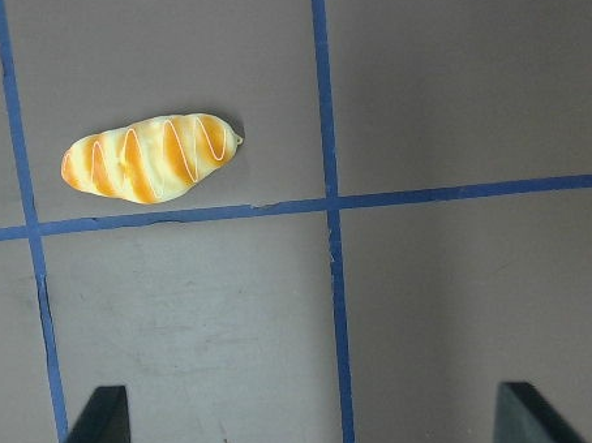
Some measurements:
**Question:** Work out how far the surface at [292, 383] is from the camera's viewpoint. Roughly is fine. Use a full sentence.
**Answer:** Measured from the camera, the surface at [292, 383] is 50 cm away.

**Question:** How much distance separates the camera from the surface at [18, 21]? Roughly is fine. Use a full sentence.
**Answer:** The estimated depth of the surface at [18, 21] from the camera is 46 cm.

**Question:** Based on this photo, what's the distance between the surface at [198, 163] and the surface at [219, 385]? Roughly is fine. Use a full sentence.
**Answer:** The distance separating the surface at [198, 163] and the surface at [219, 385] is roughly 19 cm.

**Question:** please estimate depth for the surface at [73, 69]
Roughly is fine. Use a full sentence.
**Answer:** From the viewpoint of this photo, the surface at [73, 69] is 47 cm away.

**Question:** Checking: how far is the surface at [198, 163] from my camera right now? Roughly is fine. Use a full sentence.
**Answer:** The surface at [198, 163] is at a depth of 44 cm.

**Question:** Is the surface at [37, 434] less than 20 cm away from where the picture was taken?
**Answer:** no

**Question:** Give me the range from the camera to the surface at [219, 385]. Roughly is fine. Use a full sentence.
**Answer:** The surface at [219, 385] has a depth from the camera of 50 cm.

